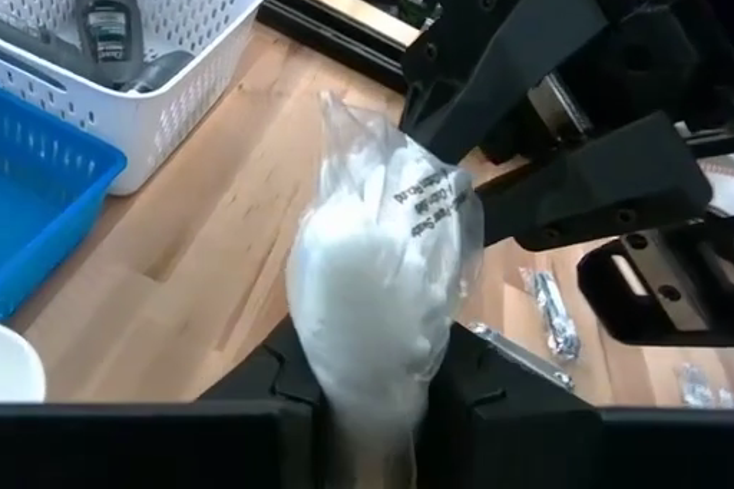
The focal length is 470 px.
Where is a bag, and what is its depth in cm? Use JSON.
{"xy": [360, 349], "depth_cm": 6.6}
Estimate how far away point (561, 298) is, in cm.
38.1
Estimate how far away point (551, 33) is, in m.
0.11
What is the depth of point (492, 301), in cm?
35.2
